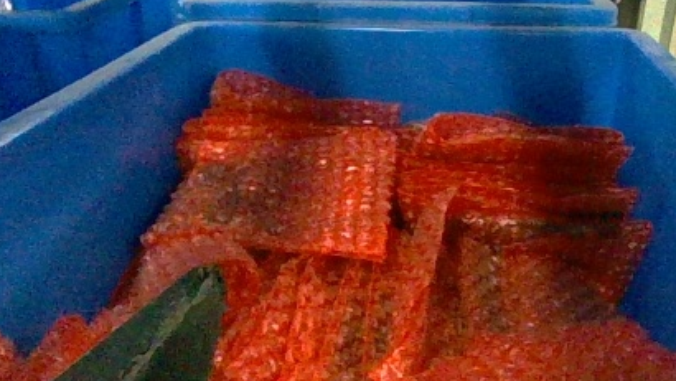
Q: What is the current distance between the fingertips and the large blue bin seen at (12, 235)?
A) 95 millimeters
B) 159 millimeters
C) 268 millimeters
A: C
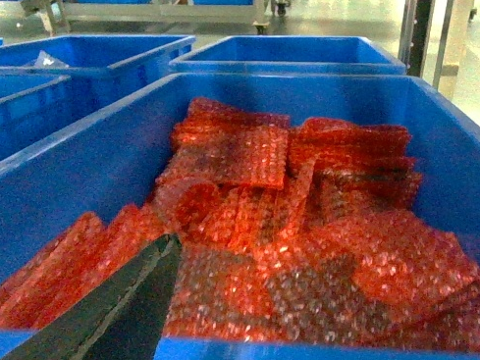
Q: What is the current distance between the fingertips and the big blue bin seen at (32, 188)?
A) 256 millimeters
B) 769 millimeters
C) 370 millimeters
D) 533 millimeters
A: A
